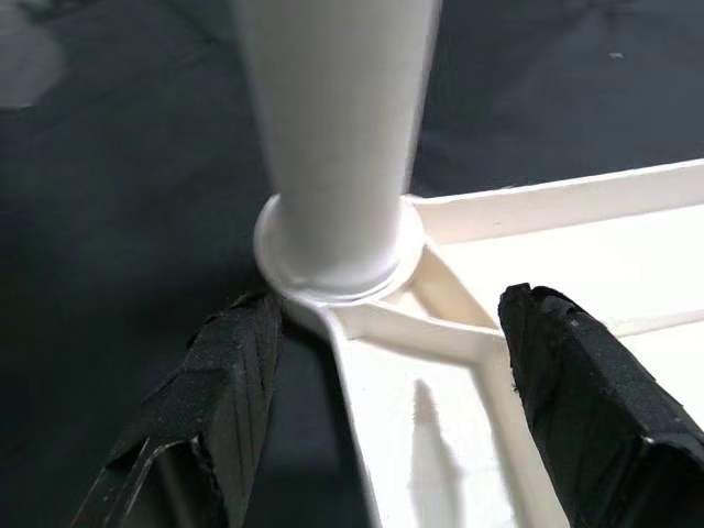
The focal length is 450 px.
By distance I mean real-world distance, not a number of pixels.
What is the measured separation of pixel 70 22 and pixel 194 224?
149 millimetres

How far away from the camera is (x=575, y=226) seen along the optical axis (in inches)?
7.70

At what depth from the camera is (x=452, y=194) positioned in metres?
0.19

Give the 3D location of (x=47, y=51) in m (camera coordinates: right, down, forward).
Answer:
(-0.153, -0.104, 0.225)

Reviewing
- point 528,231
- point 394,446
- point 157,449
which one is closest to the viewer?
point 157,449

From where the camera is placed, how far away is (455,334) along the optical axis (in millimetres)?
147

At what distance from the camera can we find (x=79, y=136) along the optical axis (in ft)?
0.66

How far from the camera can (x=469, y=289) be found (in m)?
0.16

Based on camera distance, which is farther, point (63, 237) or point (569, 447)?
point (63, 237)

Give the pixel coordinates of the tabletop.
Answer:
(314, 429)

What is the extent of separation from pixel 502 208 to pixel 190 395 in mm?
147

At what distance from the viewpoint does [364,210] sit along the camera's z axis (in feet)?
0.40

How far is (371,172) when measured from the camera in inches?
4.35

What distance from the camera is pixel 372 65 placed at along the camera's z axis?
0.09 meters

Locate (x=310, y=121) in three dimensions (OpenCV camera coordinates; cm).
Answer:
(-0.9, -3.0, 9.7)

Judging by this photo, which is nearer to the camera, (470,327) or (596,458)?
(596,458)

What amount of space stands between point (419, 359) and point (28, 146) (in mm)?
192

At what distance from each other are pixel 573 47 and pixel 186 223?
0.22 meters
